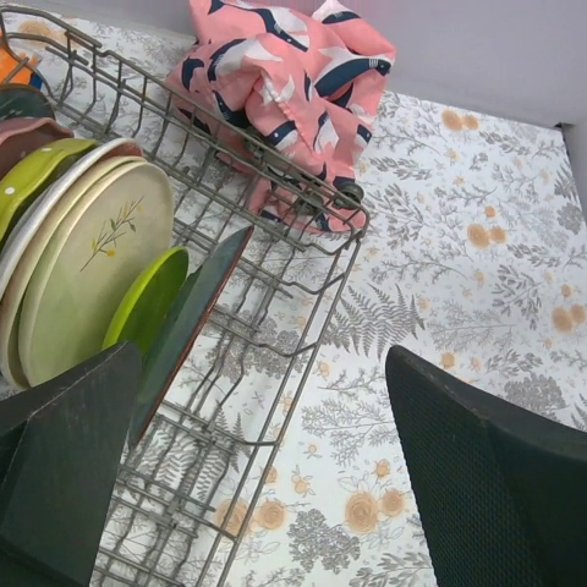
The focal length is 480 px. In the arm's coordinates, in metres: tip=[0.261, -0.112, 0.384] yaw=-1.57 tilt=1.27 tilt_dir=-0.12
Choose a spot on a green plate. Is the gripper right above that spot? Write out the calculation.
Green plate: at (32, 176)
Where the gripper would land: (151, 422)
Gap right in the image ≈ -0.097 m
Gap up in the image ≈ 0.151 m
Image right, in the arm's axes = (cos(yaw), sin(yaw)) = (cos(-1.57), sin(-1.57)) = (0.001, -1.000)
Image up, in the arm's axes = (-sin(yaw), cos(yaw)) = (1.000, 0.001)
Move = gap right × image right + gap up × image up = -0.097 × (0.001, -1.000) + 0.151 × (1.000, 0.001) = (0.151, 0.097) m
Goal = tip + move = (0.261, -0.112) + (0.151, 0.097) = (0.412, -0.015) m
Distance to move = √(0.151² + 0.097²) = 0.179 m
Lined up (within 0.02 m)? 0.179 ≥ 0.02, so no
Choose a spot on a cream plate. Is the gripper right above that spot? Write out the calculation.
Cream plate: at (23, 231)
Where the gripper would land: (151, 422)
Gap right in the image ≈ -0.093 m
Gap up in the image ≈ 0.101 m
Image right, in the arm's axes = (cos(yaw), sin(yaw)) = (cos(-1.57), sin(-1.57)) = (0.001, -1.000)
Image up, in the arm's axes = (-sin(yaw), cos(yaw)) = (1.000, 0.001)
Move = gap right × image right + gap up × image up = -0.093 × (0.001, -1.000) + 0.101 × (1.000, 0.001) = (0.101, 0.093) m
Goal = tip + move = (0.261, -0.112) + (0.101, 0.093) = (0.362, -0.019) m
Distance to move = √(0.101² + 0.093²) = 0.137 m
Lined up (within 0.02 m)? 0.137 ≥ 0.02, so no
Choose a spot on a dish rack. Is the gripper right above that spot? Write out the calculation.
Dish rack: at (190, 486)
Where the gripper would land: (151, 422)
Gap right in the image ≈ 0.068 m
Gap up in the image ≈ -0.041 m
Image right, in the arm's axes = (cos(yaw), sin(yaw)) = (cos(-1.57), sin(-1.57)) = (0.001, -1.000)
Image up, in the arm's axes = (-sin(yaw), cos(yaw)) = (1.000, 0.001)
Move = gap right × image right + gap up × image up = 0.068 × (0.001, -1.000) + (-0.041) × (1.000, 0.001) = (-0.041, -0.068) m
Goal = tip + move = (0.261, -0.112) + (-0.041, -0.068) = (0.220, -0.180) m
Distance to move = √((-0.041)² + (-0.068)²) = 0.079 m
Lined up (within 0.02 m)? 0.079 ≥ 0.02, so no
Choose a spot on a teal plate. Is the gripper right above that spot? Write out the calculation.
Teal plate: at (187, 317)
Where the gripper would land: (151, 422)
Gap right in the image ≈ 0.015 m
Gap up in the image ≈ 0.069 m
Image right, in the arm's axes = (cos(yaw), sin(yaw)) = (cos(-1.57), sin(-1.57)) = (0.001, -1.000)
Image up, in the arm's axes = (-sin(yaw), cos(yaw)) = (1.000, 0.001)
Move = gap right × image right + gap up × image up = 0.015 × (0.001, -1.000) + 0.069 × (1.000, 0.001) = (0.069, -0.015) m
Goal = tip + move = (0.261, -0.112) + (0.069, -0.015) = (0.330, -0.127) m
Distance to move = √(0.069² + (-0.015)²) = 0.071 m
Lined up (within 0.02 m)? 0.071 ≥ 0.02, so no
